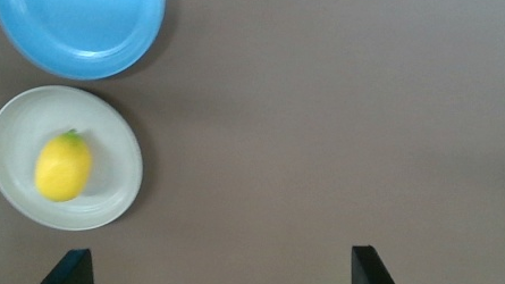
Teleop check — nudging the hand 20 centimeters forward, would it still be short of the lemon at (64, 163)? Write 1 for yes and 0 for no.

1

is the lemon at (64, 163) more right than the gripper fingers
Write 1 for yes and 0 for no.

0

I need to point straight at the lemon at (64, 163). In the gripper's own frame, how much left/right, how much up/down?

20.8 centimeters left, 6.2 centimeters down

